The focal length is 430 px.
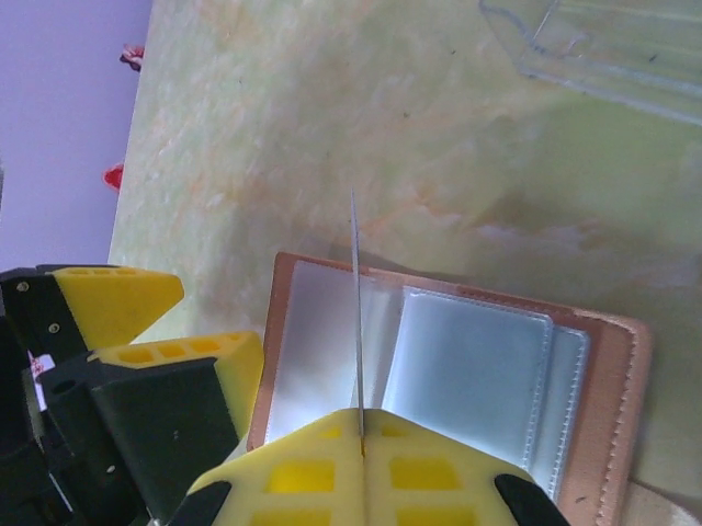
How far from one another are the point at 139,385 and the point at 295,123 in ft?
0.57

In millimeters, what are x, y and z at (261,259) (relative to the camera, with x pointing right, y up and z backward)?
(-56, 3, -260)

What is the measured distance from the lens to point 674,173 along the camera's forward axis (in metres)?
0.11

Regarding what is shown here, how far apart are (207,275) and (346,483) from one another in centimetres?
27.4

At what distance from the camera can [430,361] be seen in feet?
0.49

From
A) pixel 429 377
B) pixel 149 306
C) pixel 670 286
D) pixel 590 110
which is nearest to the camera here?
pixel 670 286

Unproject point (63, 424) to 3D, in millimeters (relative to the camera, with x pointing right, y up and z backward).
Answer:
(-82, -45, -119)

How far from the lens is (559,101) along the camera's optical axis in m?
0.14

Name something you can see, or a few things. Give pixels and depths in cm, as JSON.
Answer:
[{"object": "card holder", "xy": [472, 378], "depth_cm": 13.8}]

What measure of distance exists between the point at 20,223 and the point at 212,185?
1.253 ft

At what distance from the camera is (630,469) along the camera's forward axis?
0.11 m

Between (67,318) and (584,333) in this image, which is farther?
(67,318)

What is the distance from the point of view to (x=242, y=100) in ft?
1.01

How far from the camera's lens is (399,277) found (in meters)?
0.17

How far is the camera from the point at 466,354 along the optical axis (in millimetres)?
140

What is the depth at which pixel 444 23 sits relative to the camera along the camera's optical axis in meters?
0.18

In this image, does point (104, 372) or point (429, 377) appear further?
point (429, 377)

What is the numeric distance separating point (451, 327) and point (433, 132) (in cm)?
8.0
